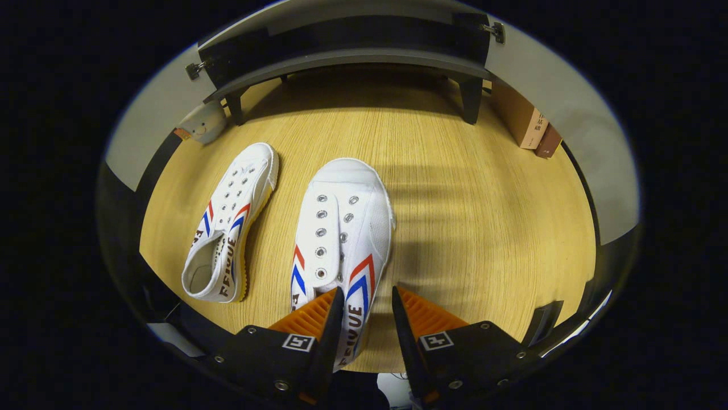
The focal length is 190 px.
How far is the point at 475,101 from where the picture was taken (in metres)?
0.192

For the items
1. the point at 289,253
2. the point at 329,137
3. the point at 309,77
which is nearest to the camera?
the point at 289,253

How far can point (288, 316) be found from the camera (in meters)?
0.086

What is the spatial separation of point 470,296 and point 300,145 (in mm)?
285

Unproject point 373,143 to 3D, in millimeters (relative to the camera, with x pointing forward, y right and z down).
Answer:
(216, 11, -95)

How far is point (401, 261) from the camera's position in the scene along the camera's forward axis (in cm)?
15.4

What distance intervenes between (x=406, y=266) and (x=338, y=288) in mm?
66

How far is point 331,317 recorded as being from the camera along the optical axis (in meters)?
0.090

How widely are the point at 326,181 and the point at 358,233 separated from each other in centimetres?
5.9

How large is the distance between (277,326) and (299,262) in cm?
5.7

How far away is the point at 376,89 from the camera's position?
28.4cm

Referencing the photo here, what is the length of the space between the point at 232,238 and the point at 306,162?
134 mm

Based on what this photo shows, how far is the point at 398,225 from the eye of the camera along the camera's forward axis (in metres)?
0.169

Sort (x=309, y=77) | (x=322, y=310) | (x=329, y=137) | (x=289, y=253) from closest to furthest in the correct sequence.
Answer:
1. (x=322, y=310)
2. (x=289, y=253)
3. (x=329, y=137)
4. (x=309, y=77)

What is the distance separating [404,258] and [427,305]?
0.059 meters

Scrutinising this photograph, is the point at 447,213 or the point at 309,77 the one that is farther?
the point at 309,77

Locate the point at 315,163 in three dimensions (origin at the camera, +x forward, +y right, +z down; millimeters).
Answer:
(207, -60, -63)

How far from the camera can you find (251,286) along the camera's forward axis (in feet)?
0.483

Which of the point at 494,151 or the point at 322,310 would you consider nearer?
the point at 322,310

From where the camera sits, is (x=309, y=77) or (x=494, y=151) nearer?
(x=494, y=151)

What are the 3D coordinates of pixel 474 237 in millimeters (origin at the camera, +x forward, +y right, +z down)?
(158, 110, 32)

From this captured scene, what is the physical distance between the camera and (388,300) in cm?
14.0

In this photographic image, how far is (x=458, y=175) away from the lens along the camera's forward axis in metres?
0.189
